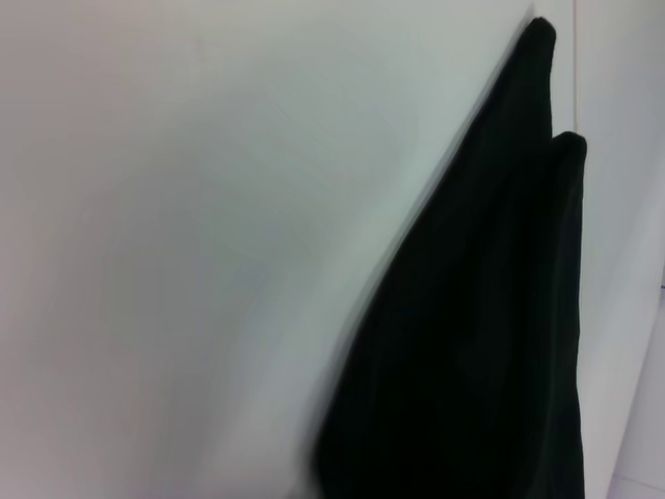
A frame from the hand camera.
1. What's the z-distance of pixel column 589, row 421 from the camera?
64.6 cm
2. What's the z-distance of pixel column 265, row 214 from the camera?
13.9 cm
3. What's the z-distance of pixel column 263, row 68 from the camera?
13.1 cm
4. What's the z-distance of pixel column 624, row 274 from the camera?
67.7 cm
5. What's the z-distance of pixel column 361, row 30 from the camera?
16.0 cm
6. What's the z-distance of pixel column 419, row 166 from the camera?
20.3 cm
